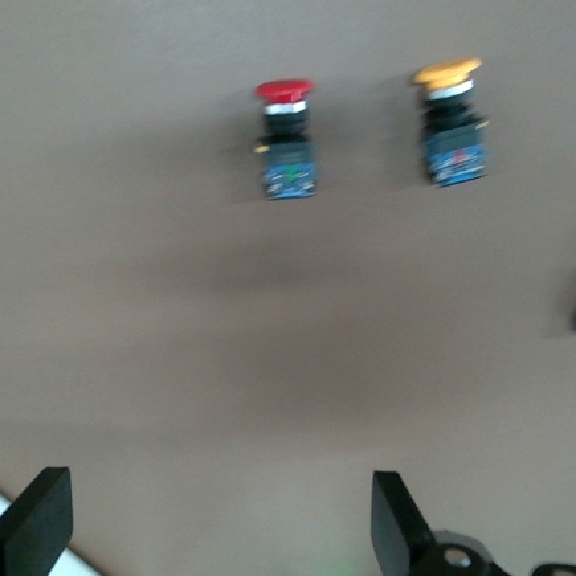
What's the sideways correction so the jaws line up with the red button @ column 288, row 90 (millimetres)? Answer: Right: 31 millimetres
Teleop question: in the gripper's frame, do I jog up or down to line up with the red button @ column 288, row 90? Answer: Up
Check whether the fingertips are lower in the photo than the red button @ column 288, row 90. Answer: Yes
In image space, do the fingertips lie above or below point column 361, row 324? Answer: Below
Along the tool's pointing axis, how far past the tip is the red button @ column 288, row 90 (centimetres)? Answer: ~19.6 centimetres
